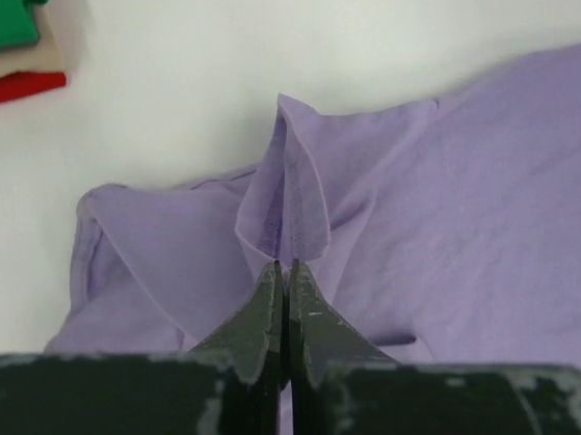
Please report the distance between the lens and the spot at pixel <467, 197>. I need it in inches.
11.7
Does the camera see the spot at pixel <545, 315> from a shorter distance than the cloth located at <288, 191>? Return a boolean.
False
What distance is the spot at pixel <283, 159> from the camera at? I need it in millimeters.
241
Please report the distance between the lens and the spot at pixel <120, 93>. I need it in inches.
11.6
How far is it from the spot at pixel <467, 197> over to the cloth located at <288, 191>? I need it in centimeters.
13.4
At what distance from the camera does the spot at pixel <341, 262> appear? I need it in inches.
10.8
